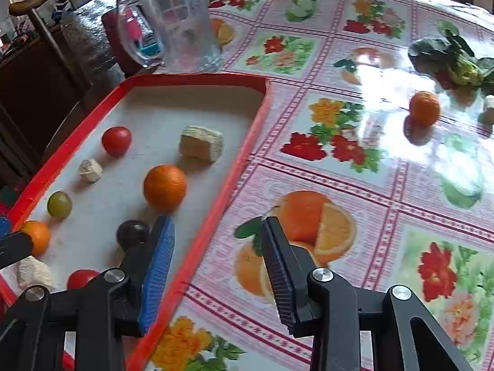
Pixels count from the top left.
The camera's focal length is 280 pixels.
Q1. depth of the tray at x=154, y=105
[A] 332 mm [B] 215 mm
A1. A

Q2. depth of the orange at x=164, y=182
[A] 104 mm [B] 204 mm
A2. B

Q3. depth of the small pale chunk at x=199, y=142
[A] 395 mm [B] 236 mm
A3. B

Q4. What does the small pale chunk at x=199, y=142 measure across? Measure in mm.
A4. 27 mm.

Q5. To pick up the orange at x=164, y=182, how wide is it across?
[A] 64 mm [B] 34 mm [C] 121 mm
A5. B

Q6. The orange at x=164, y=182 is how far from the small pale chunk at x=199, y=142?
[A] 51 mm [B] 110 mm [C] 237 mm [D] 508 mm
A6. A

